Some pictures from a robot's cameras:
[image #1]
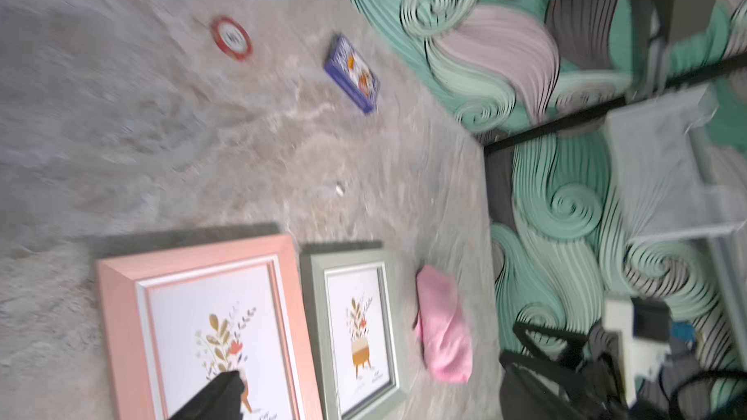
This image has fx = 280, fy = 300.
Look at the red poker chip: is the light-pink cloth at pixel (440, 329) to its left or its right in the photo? right
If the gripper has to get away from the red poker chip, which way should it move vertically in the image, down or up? down
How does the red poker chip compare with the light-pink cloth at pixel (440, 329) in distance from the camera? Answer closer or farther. closer
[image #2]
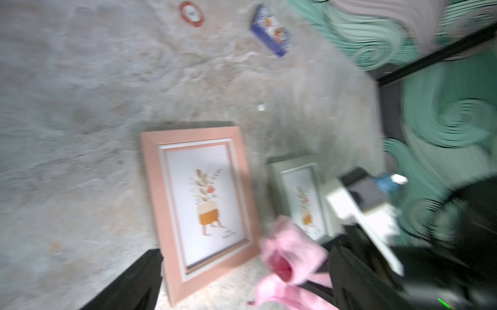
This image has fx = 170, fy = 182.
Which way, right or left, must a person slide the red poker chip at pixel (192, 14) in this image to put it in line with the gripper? right
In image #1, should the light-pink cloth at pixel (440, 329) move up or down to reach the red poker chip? up
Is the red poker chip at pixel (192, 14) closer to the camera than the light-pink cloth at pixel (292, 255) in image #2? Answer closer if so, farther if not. farther
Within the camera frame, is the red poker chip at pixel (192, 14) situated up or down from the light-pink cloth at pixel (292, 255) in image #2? up
